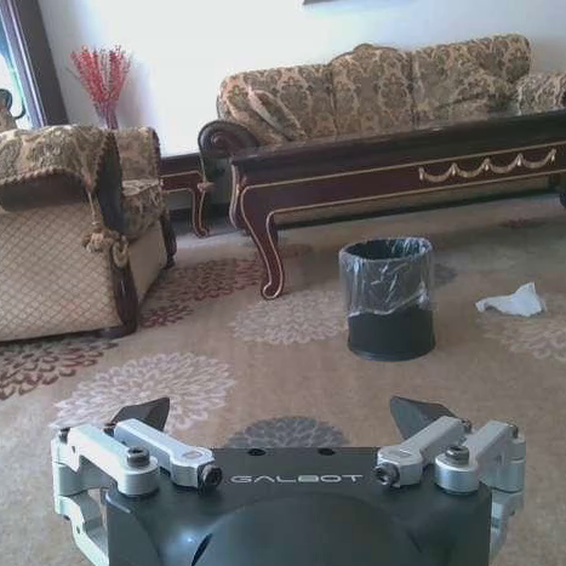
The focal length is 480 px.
Width across the trash bin located at x=384, y=272, please. Answer in meters. Roughly is fine.
0.2 m
closer one? the paper located at x=525, y=303 / the trash bin located at x=384, y=272
the trash bin
How long would a straight line from the paper located at x=525, y=303 to the trash bin located at x=384, y=272 be? Answer in meters. Roughly is fine.
0.5 m
